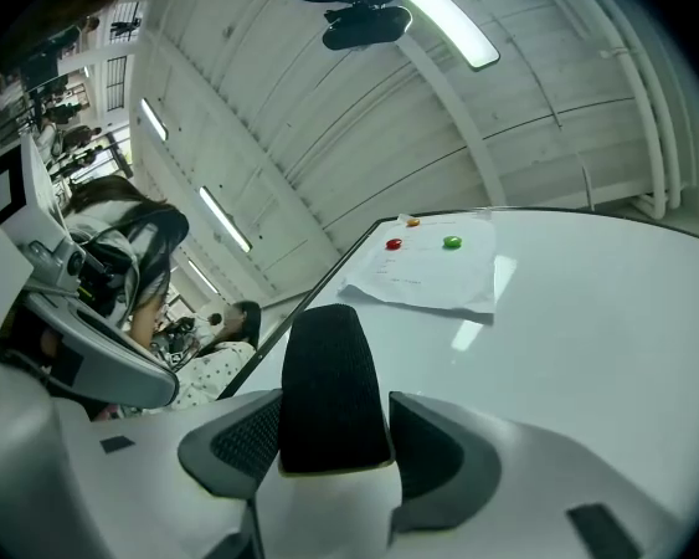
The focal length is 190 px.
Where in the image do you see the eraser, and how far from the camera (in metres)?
[333,386], 0.090 metres

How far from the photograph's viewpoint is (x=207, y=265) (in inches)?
167.81

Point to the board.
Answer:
(587, 298)

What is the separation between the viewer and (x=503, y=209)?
0.344 metres

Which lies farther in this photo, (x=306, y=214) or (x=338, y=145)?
(x=306, y=214)

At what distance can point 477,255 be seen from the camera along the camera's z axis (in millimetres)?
239

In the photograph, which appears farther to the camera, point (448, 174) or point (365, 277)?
point (448, 174)

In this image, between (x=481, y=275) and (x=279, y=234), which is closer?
(x=481, y=275)

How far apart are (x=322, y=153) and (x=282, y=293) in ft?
8.398

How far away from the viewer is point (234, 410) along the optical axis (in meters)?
0.065

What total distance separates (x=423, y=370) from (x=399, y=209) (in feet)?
5.595

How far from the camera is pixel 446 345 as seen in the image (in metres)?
0.148

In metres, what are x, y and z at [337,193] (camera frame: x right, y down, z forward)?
(-0.118, -0.870, 1.817)

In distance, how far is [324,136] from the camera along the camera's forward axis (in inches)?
59.04

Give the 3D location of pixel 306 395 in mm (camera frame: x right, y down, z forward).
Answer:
(-23, 62, 88)

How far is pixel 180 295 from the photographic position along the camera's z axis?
4437 millimetres

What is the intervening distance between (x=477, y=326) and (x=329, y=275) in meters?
0.245

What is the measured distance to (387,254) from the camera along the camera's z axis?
0.329m

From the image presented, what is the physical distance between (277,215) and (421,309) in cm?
254.1
